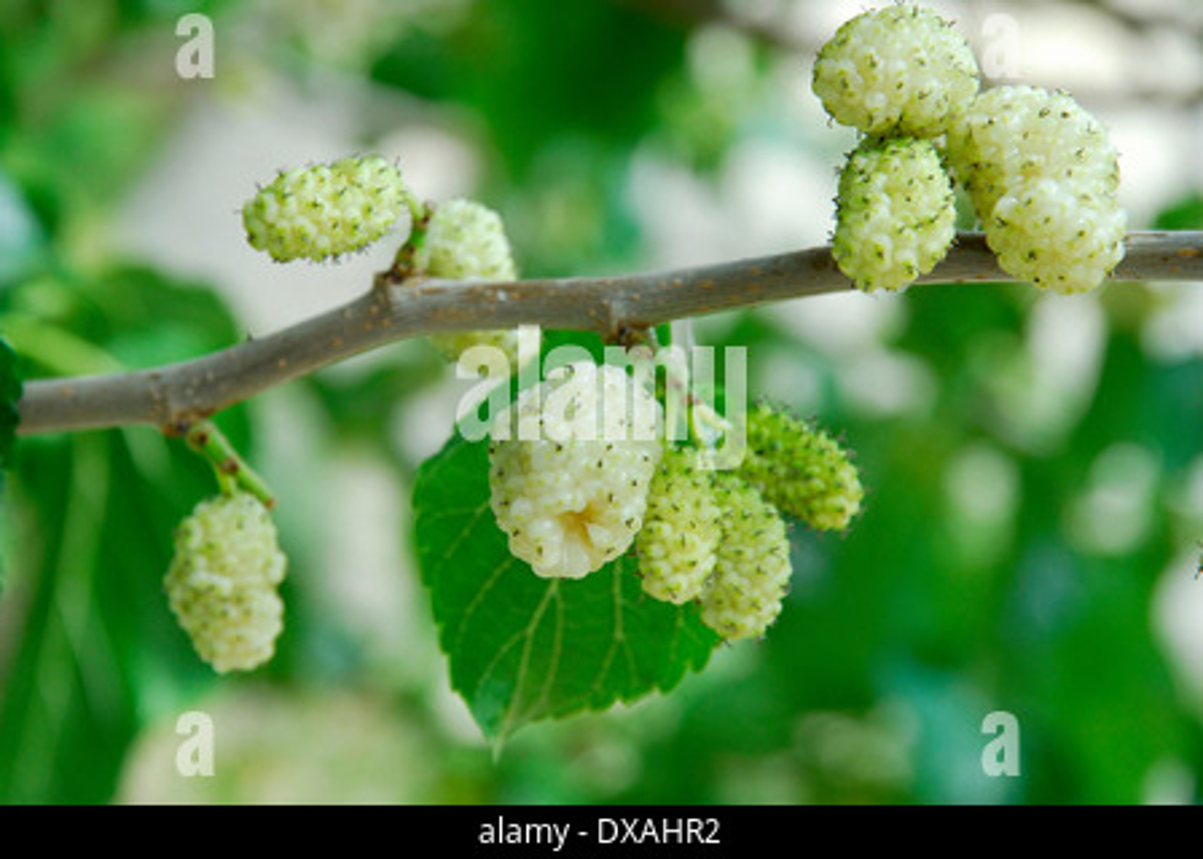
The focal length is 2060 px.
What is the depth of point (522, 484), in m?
0.191
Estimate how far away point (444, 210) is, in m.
0.223
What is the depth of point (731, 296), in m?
0.194
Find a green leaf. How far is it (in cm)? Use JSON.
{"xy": [535, 616], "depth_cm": 22.4}
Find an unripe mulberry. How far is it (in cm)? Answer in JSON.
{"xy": [575, 468], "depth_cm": 19.0}
